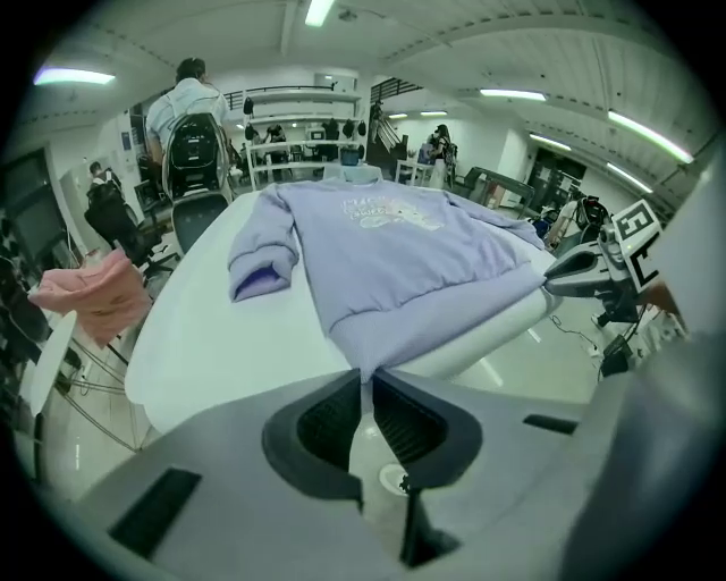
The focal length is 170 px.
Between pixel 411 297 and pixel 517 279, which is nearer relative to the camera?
pixel 411 297

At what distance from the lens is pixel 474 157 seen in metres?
3.74

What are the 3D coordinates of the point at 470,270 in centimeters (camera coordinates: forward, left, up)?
(21.1, -14.1, 2.2)

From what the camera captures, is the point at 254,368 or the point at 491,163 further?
the point at 491,163

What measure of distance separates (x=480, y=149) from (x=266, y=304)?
241.96 inches

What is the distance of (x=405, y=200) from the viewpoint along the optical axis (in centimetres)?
41.0

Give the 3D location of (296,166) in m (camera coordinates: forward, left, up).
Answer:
(2.428, 1.179, 2.049)

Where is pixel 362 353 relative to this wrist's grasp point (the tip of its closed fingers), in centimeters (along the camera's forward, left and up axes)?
(1.4, 1.1, 0.3)

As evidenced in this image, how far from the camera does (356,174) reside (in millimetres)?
2104

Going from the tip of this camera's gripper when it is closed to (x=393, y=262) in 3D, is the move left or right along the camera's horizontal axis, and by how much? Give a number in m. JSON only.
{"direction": "right", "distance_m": 0.026}

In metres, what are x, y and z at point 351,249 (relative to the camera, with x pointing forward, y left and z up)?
(0.232, 0.021, 0.053)

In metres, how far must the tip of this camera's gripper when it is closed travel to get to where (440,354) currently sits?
0.07

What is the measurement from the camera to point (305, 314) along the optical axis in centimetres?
15.0

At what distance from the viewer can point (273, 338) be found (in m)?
0.13

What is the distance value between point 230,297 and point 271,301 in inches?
1.80

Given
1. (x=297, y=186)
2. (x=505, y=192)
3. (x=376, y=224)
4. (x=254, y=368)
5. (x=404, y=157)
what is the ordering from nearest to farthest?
(x=254, y=368) → (x=376, y=224) → (x=297, y=186) → (x=404, y=157) → (x=505, y=192)

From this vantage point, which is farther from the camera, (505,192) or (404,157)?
(505,192)

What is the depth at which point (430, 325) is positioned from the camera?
5.75 inches

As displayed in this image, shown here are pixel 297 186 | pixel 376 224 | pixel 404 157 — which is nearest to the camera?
pixel 376 224

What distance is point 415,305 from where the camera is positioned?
0.17 m

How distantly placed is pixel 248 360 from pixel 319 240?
7.18 inches

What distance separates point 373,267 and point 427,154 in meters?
4.01

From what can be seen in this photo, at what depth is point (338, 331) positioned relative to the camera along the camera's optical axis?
5.46 inches

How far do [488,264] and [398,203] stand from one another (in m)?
0.25

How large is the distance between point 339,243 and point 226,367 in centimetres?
19.8

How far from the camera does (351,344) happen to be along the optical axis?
0.424 ft
